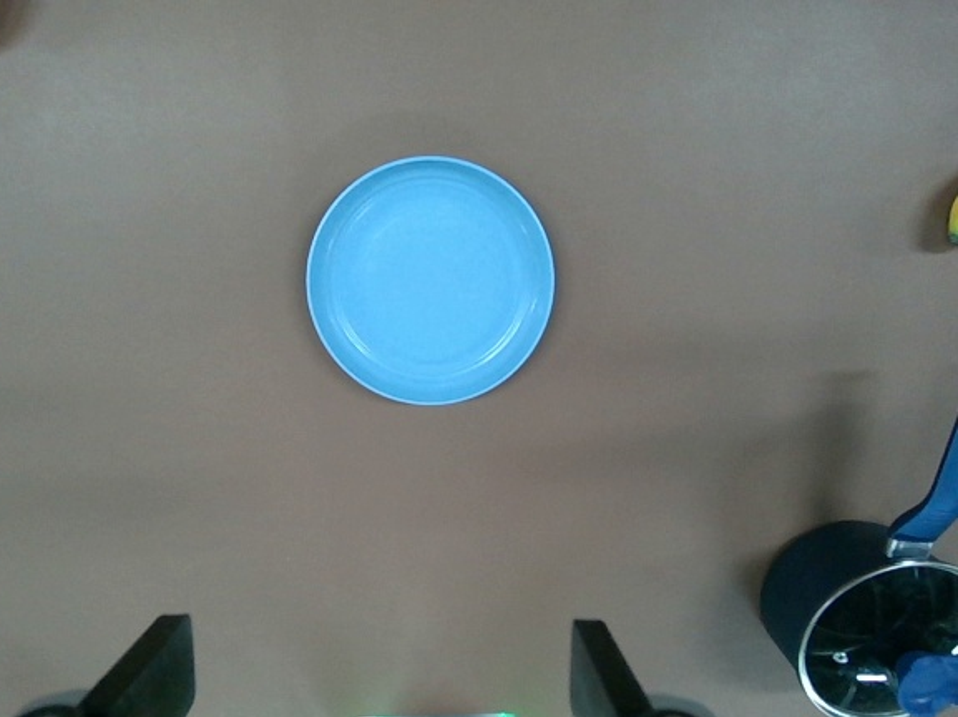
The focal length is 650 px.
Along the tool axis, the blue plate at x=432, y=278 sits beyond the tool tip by 382 millimeters.
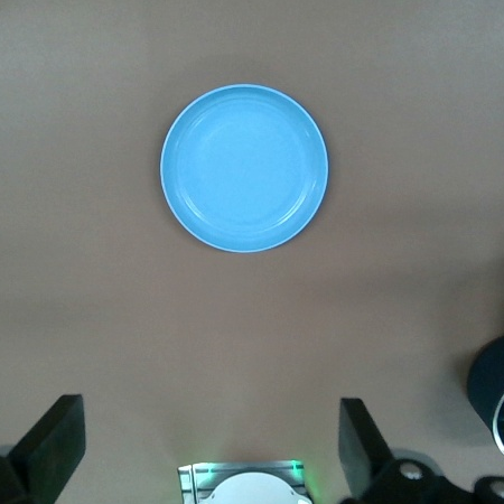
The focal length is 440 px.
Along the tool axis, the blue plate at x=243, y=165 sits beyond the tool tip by 381 millimeters.
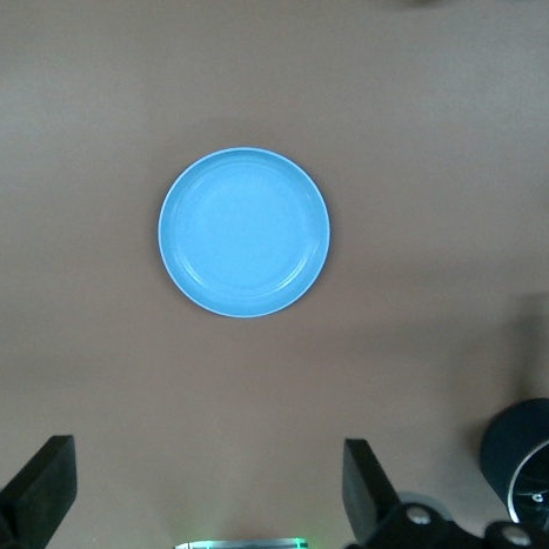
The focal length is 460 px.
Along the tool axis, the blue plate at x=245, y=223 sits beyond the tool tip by 390 millimeters.
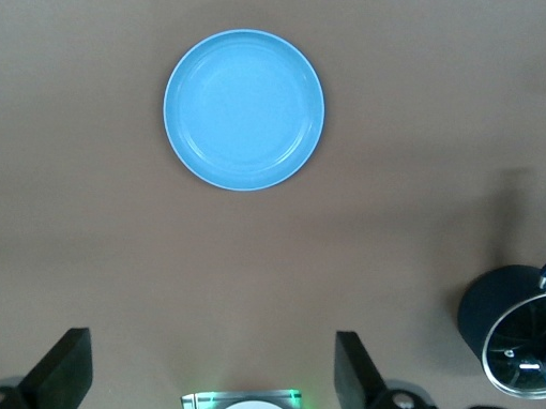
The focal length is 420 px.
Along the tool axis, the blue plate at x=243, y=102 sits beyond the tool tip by 378 millimeters.
